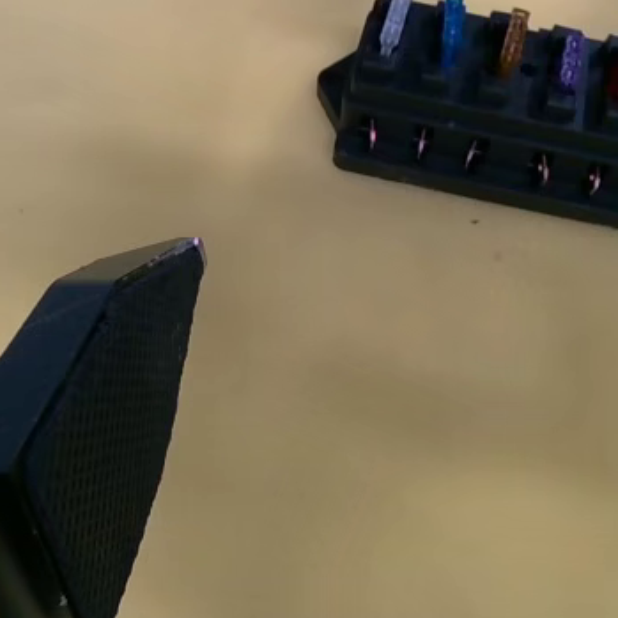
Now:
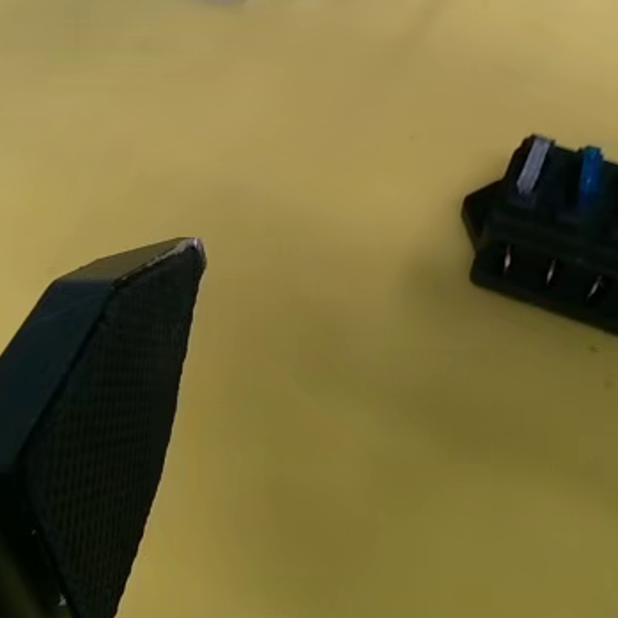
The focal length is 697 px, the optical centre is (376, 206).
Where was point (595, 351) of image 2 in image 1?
[477, 223]
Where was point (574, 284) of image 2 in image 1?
[447, 153]
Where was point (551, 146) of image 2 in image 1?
[410, 0]
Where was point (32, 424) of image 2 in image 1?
on the gripper
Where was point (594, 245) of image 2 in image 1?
[465, 105]
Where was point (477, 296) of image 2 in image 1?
[343, 179]
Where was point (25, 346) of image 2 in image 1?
on the gripper
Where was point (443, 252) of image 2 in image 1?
[300, 137]
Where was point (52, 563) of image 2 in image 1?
on the gripper
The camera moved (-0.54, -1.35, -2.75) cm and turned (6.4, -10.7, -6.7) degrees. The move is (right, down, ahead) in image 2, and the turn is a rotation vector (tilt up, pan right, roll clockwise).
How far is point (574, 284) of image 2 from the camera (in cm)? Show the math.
Match in image 1: (447, 153)
Lens distortion: small
With the camera's turn undone = (447, 153) rotated by (-6.4, 10.7, 6.7) degrees = (584, 247)
Shift in y = 247 - 284 = -37 px
Pixels from centre = 247 - 206 = 41 px
Depth = (focal length * move down - pixels from centre * move ahead) / shift = (697 * (-1.35) - 41 * (-2.75)) / (-37) = (-940.95 - (-112.75)) / (-37) = -828.2 / (-37) = 22.4 cm
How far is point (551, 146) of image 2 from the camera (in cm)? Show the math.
Match in image 1: (410, 0)
Lens distortion: small
With the camera's turn undone = (410, 0) rotated by (-6.4, 10.7, 6.7) degrees = (560, 91)
Shift in y = 91 - 146 = -55 px
Pixels from centre = 91 - 206 = -115 px
Depth = (focal length * move down - pixels from centre * move ahead) / shift = (697 * (-1.35) - (-115) * (-2.75)) / (-55) = (-940.95 - 316.25) / (-55) = -1257.2 / (-55) = 22.9 cm
